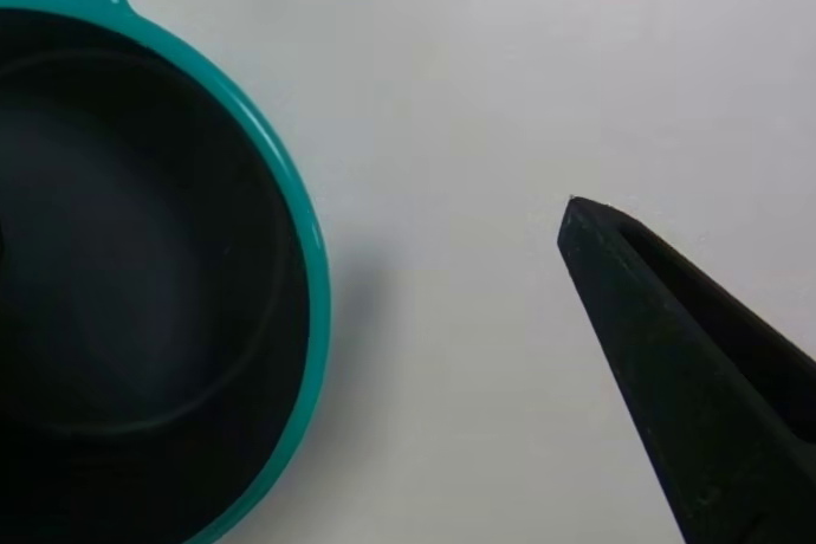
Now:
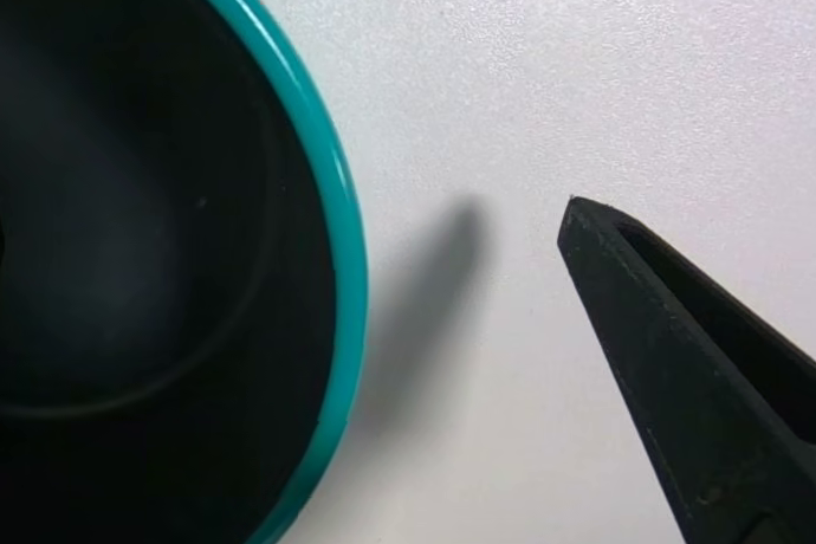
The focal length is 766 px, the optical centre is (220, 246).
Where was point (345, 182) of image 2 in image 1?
[310, 219]
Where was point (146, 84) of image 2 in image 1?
[181, 168]
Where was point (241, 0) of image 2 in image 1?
[240, 104]
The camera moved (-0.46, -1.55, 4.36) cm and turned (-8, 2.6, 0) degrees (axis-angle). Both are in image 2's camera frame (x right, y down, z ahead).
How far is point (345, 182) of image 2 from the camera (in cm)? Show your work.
Same point in image 1: (310, 219)
Lens distortion: small
With the camera's turn undone = (310, 219) rotated by (8, -2.6, 0) degrees = (276, 111)
Shift in y = 111 - 182 = -71 px
Pixels from centre = 111 - 246 = -135 px
Depth = (focal length * move down - pixels from centre * move ahead) / shift = (766 * (-1.55) - (-135) * 4.36) / (-71) = (-1187.3 - (-588.6)) / (-71) = -598.7 / (-71) = 8.4 cm
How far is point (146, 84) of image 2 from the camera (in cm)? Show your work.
Same point in image 1: (181, 168)
Lens distortion: small
With the camera's turn undone = (181, 168) rotated by (8, -2.6, 0) degrees = (145, 57)
Shift in y = 57 - 84 = -27 px
Pixels from centre = 57 - 246 = -189 px
Depth = (focal length * move down - pixels from centre * move ahead) / shift = (766 * (-1.55) - (-189) * 4.36) / (-27) = (-1187.3 - (-824.04)) / (-27) = -363.26 / (-27) = 13.5 cm
